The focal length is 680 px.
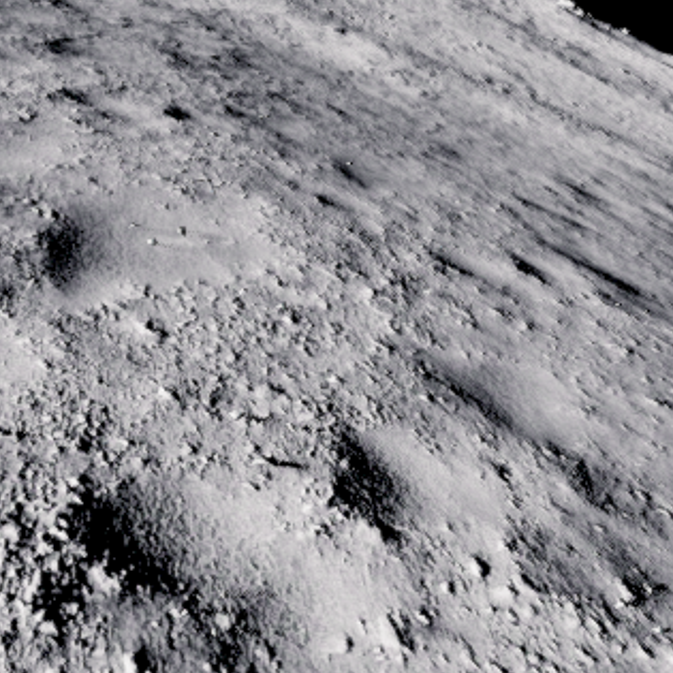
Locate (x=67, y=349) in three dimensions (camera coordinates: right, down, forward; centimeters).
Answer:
(-126, 6, 333)

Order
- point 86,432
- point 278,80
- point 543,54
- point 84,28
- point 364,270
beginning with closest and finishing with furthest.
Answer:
1. point 86,432
2. point 364,270
3. point 84,28
4. point 278,80
5. point 543,54

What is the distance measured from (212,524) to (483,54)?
28.1 meters

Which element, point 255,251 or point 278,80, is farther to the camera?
point 278,80

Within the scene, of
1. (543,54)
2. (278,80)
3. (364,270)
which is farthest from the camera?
(543,54)

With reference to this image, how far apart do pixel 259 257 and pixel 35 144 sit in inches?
84.8

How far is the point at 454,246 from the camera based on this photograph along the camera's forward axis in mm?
6392

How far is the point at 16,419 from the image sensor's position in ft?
9.31

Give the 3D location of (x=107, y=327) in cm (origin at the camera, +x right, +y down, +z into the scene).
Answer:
(-115, -4, 357)

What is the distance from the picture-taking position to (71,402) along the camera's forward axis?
301 centimetres

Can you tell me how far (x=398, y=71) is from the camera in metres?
18.9

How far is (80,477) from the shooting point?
2.64 m

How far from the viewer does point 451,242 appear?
6499mm

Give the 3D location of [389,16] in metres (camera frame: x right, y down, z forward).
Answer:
(2.27, -13.12, 28.04)

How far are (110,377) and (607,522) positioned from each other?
244 cm

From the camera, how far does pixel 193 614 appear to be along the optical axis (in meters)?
2.24

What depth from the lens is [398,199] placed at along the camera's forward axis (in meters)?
7.32

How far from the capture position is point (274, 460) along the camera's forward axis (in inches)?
118

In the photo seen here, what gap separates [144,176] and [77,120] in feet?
4.29

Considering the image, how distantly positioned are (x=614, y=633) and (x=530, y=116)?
1884cm

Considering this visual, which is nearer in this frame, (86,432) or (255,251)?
(86,432)

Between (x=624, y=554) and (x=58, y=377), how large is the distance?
2.67 m

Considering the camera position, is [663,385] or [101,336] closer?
[101,336]
